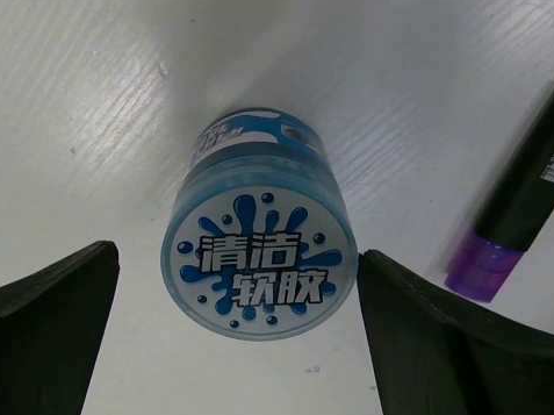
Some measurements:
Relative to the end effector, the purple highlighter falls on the right.
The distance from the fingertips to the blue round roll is 0.4 in.
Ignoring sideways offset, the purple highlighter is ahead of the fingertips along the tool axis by 1.7 in.
